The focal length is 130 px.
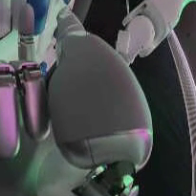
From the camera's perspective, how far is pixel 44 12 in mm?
110

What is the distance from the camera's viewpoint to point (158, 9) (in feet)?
1.049

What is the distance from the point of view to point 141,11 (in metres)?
0.342

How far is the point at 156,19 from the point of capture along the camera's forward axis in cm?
32.5

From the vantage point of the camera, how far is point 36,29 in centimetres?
12.0

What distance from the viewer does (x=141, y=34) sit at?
0.322 metres

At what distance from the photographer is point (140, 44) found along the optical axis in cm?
32.8
